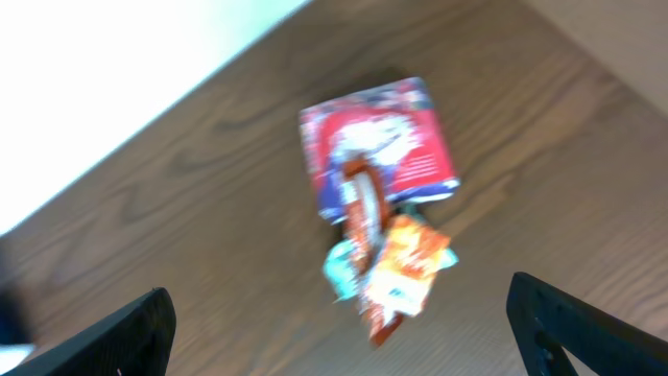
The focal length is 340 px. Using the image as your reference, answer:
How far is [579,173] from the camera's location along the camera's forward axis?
1.153ft

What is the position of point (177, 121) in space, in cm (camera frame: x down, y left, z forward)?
(-8.5, 20.1, 44.2)

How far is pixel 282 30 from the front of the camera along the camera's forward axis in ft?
1.460

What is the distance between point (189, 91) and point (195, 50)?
0.223 ft

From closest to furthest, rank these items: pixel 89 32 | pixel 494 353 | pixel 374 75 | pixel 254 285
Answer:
pixel 89 32
pixel 494 353
pixel 254 285
pixel 374 75

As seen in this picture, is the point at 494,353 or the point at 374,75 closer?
the point at 494,353

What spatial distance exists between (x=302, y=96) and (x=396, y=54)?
0.414ft

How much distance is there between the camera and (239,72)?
44.2 centimetres

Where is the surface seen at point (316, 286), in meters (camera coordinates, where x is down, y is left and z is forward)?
(0.109, 0.015, 0.370)

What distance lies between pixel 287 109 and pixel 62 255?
13.63 inches

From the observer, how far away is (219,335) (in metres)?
0.377

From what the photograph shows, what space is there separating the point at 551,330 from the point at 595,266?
33.3 centimetres

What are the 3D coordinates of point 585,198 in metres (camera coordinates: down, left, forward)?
(0.013, -0.262, 0.346)

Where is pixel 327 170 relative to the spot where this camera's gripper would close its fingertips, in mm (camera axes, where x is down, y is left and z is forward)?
(-50, 3, 237)

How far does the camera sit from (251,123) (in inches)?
16.70

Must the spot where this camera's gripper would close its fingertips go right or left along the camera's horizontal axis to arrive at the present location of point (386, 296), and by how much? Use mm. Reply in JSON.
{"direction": "right", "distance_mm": 49}

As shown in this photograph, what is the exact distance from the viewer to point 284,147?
0.410m

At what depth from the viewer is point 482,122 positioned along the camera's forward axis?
14.96 inches

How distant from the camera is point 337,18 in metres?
0.438

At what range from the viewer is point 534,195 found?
0.354 metres

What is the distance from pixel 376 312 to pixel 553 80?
1.052 ft

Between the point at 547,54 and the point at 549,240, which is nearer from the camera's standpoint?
the point at 549,240

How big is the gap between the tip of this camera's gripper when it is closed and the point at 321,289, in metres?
0.285

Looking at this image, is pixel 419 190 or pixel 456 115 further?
pixel 456 115

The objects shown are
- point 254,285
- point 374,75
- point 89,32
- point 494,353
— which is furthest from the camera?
point 374,75

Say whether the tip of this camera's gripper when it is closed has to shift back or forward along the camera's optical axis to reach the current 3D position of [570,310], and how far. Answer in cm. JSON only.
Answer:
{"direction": "back", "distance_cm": 2.4}

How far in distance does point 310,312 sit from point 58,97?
0.332 m
